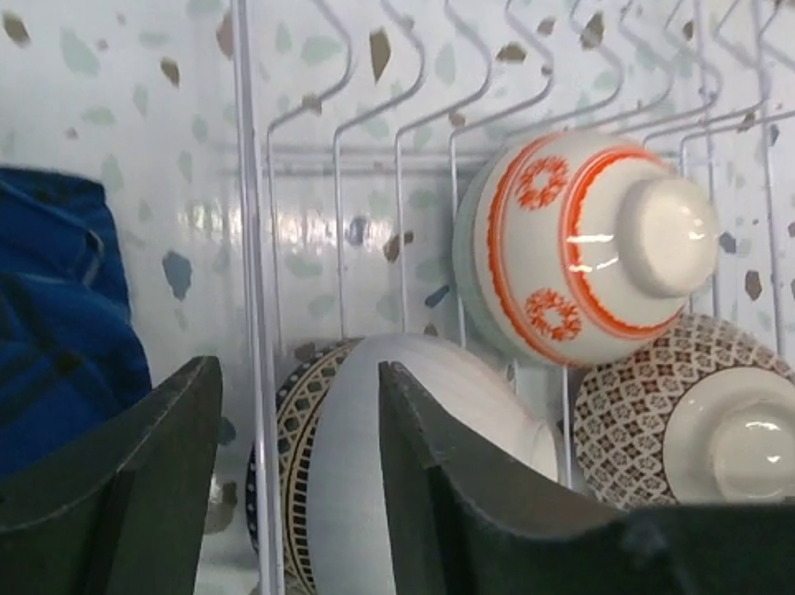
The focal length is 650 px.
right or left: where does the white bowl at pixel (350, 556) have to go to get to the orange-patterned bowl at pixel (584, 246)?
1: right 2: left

1

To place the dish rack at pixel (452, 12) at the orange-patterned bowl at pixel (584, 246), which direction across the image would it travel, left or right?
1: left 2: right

2

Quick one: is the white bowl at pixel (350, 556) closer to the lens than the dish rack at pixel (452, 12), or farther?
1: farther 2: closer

2

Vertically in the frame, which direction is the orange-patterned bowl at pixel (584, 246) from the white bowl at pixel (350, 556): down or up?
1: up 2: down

1

